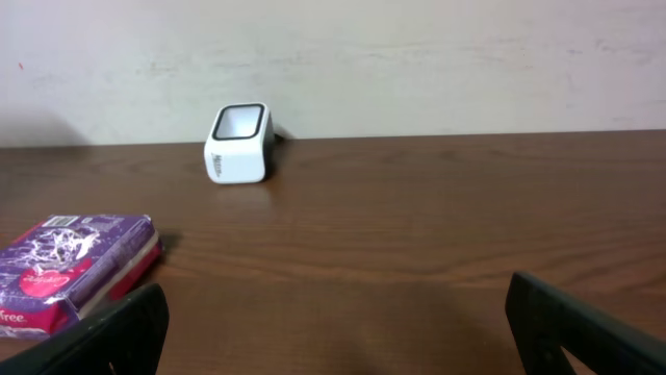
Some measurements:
The sideways correction needed to align the end effector with the barcode label located at (58, 220) is 287 millimetres to the left.
